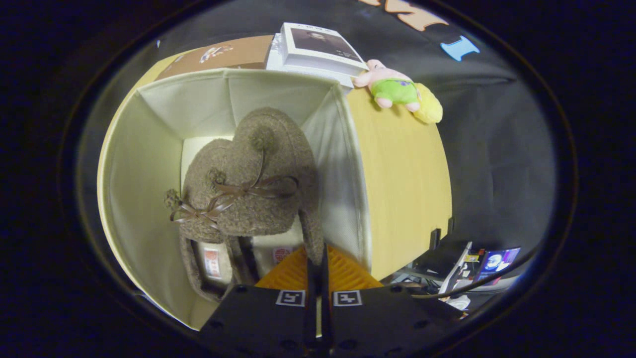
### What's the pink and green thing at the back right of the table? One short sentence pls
It looks like a soft plush toy.

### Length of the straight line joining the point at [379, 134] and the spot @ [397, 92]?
146 millimetres

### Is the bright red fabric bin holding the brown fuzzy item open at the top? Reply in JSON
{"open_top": true, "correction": "the bin is cream/off-white, not bright red"}

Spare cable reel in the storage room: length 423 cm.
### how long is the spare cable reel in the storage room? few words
423 cm

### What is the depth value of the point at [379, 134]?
372 millimetres

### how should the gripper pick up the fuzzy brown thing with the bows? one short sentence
Pinch a fold of the soft fabric gently and lift slowly, keeping clear of the ribbon bows and pom-poms so they don't snag.

